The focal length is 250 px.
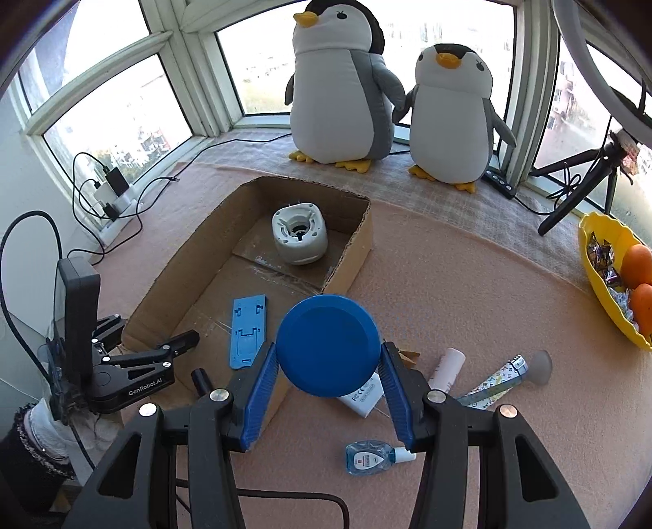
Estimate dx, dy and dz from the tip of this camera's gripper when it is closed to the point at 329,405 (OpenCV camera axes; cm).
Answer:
(0.0, 6.9, 6.9)

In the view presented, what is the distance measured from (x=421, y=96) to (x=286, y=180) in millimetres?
213

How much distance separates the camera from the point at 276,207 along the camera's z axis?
31.9 centimetres

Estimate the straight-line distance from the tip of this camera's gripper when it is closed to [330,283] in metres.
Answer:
0.070

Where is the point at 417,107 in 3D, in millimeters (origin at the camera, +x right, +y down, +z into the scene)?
(121, -237, 263)

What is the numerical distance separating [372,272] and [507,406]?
208 millimetres

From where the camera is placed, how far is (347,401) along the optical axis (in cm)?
18.0

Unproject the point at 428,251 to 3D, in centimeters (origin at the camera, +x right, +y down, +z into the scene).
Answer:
(11.4, -3.5, 26.6)

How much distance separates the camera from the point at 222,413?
0.223 ft

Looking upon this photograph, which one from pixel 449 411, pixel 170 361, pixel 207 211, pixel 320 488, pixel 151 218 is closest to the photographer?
pixel 449 411

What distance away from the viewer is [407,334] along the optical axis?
0.729 ft

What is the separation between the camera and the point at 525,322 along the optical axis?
0.203m

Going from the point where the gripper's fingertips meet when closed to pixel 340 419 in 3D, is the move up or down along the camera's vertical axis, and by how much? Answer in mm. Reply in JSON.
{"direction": "down", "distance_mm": 79}

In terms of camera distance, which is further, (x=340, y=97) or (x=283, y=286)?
(x=340, y=97)

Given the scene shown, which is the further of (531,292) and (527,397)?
(531,292)

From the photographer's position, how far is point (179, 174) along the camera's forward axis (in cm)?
48.7

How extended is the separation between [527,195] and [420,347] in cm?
32.5

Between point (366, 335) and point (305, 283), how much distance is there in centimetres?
15.8

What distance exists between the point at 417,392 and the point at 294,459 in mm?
160

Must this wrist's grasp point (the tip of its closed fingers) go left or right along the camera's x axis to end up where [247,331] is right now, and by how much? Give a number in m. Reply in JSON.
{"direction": "left", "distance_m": 0.079}

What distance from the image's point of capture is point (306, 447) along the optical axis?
0.594ft

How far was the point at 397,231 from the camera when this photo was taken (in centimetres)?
28.8

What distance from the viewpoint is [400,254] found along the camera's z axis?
270 millimetres

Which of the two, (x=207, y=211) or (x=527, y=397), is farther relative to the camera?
(x=207, y=211)

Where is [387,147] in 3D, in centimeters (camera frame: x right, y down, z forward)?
(9.3, -20.9, 34.3)

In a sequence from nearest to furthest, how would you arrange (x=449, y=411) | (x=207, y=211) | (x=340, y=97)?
(x=449, y=411) → (x=340, y=97) → (x=207, y=211)

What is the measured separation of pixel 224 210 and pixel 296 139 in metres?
0.205
